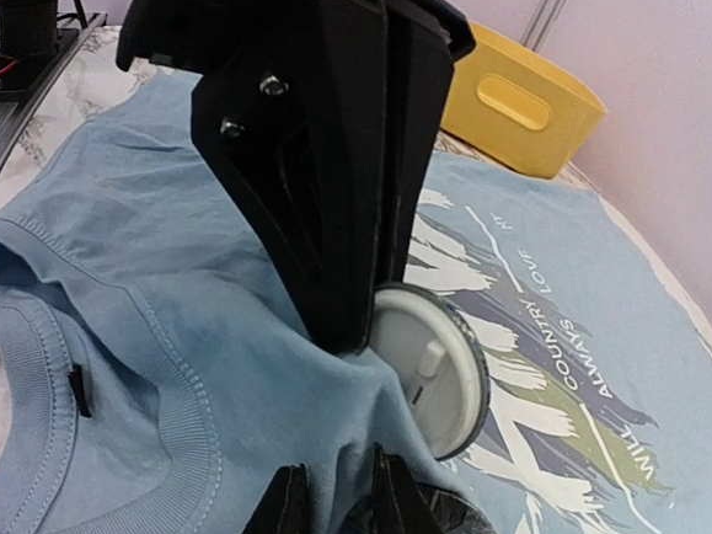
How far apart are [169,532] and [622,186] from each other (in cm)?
69.5

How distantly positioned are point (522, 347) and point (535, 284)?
7.5 cm

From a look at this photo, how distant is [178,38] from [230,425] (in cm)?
10.3

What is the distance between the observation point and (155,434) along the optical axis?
12.2 cm

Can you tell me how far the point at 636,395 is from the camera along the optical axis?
252 mm

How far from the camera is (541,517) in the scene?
0.16 metres

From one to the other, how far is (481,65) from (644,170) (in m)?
0.34

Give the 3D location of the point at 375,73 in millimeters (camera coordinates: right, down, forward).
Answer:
(5, -41, 84)

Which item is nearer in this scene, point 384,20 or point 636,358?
point 384,20

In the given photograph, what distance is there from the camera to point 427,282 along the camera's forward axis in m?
0.25

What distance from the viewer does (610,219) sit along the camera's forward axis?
48.4cm

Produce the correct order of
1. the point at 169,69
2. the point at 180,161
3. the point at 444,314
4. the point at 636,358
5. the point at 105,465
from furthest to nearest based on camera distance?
the point at 169,69 > the point at 636,358 > the point at 180,161 > the point at 105,465 > the point at 444,314

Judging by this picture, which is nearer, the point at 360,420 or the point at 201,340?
the point at 360,420

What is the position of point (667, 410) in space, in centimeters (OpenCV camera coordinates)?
(24.1, 10.8, 25.4)

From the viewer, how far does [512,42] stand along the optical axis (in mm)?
607

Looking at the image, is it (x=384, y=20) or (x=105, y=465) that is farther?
(x=105, y=465)

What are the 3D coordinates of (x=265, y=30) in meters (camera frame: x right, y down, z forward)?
(-0.020, -0.054, 0.085)

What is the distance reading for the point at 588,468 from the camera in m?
0.19

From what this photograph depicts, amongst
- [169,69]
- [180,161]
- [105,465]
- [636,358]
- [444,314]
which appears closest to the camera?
[444,314]

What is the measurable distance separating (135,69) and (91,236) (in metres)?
0.27

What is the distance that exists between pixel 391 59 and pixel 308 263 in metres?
0.05

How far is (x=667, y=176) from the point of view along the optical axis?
496mm

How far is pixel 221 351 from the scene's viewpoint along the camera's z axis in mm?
108
